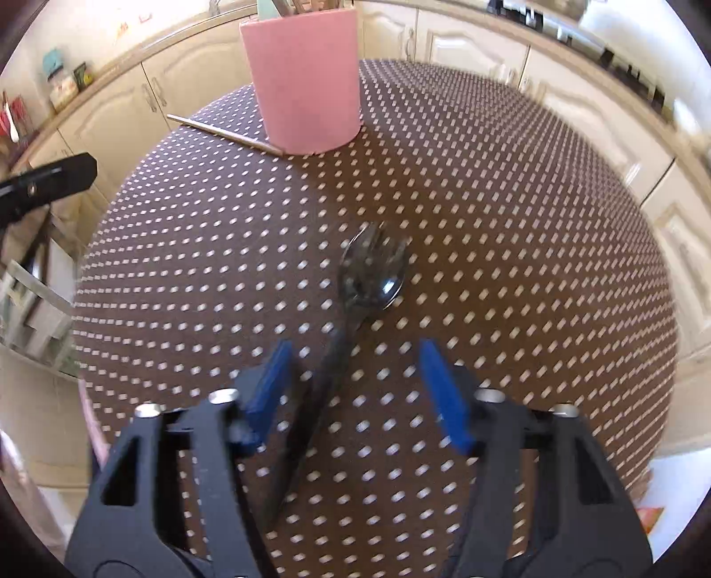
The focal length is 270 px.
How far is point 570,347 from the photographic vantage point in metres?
0.119

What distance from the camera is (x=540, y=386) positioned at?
110 mm

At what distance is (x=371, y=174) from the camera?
0.603 ft

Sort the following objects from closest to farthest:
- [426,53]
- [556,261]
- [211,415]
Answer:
1. [211,415]
2. [556,261]
3. [426,53]

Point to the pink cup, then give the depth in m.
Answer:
(307, 76), 0.138 m

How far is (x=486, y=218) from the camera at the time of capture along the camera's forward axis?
162 mm

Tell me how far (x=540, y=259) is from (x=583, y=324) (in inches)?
2.03

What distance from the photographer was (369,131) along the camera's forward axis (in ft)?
0.687

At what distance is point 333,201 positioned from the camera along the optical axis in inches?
6.69

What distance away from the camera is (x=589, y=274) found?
0.462 feet

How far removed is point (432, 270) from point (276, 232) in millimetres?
93

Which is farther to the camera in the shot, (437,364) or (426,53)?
(426,53)

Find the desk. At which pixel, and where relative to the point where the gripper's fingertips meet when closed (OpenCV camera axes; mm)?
(533,222), offset (123, -72, 33)

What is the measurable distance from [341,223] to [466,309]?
0.284 feet

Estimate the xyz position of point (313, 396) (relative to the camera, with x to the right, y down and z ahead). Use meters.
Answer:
(-0.020, 0.056, 0.114)

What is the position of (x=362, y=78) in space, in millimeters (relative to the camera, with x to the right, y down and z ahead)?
(6, -235, 270)

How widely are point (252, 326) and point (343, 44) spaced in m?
0.176

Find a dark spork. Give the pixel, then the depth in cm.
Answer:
(369, 276), 13.5 cm

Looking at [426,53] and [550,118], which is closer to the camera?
[550,118]

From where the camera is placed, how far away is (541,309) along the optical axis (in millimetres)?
133
